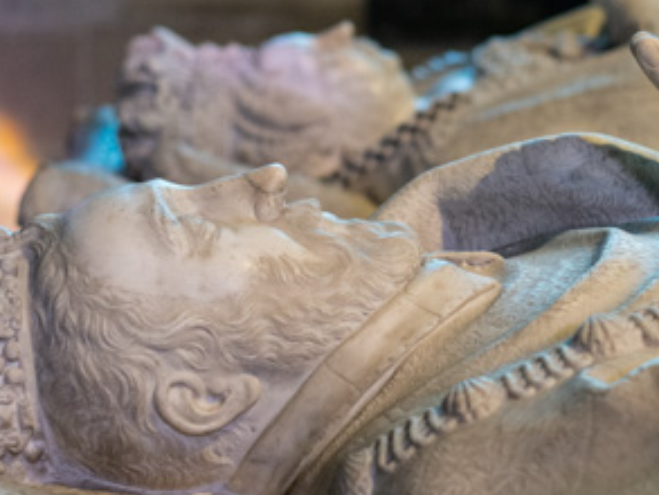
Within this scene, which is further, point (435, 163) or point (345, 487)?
point (435, 163)

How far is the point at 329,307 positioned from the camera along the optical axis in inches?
70.6

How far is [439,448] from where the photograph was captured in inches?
64.9

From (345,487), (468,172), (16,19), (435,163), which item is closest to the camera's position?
(345,487)

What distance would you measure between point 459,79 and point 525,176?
1.17 meters

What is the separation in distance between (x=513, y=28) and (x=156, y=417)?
12.3 ft

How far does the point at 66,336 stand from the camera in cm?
175

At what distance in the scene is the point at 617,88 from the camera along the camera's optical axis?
289 centimetres

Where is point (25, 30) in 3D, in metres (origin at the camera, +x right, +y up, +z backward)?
(-1.02, 0.73, -5.19)

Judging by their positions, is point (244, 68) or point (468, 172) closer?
point (468, 172)

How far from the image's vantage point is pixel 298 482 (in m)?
1.83

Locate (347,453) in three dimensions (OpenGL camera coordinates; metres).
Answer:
(0.02, -0.23, -1.75)

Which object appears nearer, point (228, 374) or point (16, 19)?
point (228, 374)

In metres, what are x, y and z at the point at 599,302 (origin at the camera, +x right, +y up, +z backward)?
(0.32, -0.07, -1.80)

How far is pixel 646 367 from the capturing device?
1596 millimetres

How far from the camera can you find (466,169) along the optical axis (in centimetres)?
222

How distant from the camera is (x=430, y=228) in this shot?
222cm

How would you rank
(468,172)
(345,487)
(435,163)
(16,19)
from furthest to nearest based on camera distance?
(16,19), (435,163), (468,172), (345,487)

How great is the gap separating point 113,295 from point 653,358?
1.98ft

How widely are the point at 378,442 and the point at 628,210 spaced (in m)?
0.65

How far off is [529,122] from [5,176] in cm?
272

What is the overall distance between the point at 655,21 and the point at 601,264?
4.53 ft

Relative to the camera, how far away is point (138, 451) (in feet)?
5.84
